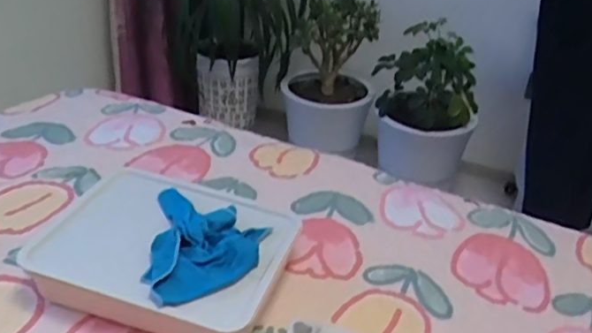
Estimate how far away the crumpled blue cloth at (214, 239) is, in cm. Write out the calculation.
Edges: (157, 198), (272, 230)
Physical span ≈ 15.5 cm
Span in the image = √((272 − 157)² + (230 − 198)²) = 119 px
Focal length ≈ 570 px
Distance = focal length × physical span / span in the image = 570 × 15.5 / 119 = 74.2 cm
